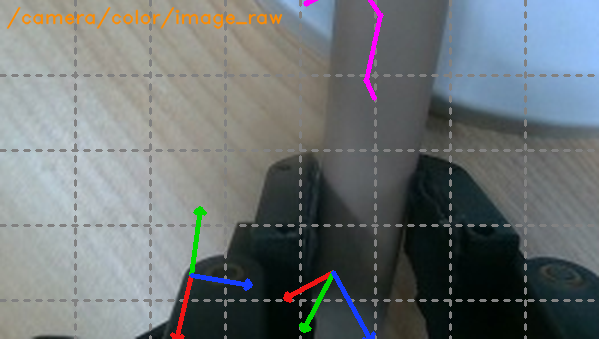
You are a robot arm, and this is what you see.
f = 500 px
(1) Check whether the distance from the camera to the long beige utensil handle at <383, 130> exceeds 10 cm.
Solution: No
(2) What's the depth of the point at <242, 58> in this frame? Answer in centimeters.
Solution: 12.1 cm
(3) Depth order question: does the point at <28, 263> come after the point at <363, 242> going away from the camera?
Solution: Yes
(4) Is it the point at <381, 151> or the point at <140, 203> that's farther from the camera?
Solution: The point at <140, 203>
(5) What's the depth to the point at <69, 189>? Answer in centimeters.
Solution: 11.9 cm
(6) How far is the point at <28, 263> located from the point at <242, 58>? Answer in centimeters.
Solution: 7.0 cm
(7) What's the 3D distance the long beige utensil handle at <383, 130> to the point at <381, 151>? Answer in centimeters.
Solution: 0.3 cm
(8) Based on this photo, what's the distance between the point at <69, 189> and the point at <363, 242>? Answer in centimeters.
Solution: 7.4 cm
